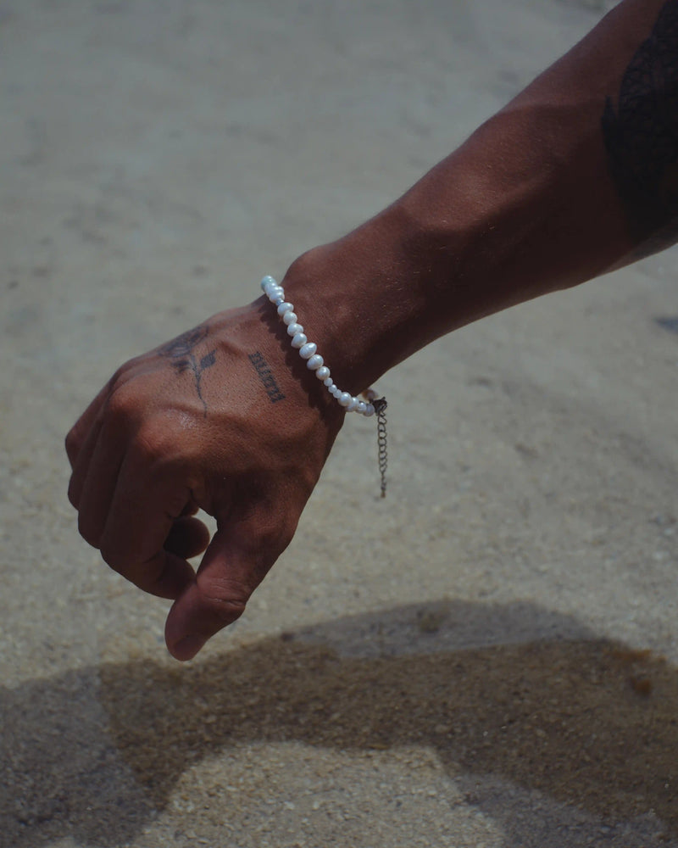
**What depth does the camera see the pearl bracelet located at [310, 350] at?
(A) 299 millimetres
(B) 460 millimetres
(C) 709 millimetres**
(B)

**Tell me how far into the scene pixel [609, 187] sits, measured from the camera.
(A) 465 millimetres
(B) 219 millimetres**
(A)

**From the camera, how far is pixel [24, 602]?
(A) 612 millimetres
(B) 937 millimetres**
(A)

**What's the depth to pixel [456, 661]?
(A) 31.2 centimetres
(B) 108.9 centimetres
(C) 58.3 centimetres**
(C)

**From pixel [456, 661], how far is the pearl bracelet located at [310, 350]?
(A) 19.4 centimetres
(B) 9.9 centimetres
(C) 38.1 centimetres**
(A)

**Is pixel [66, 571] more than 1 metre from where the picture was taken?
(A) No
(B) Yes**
(A)

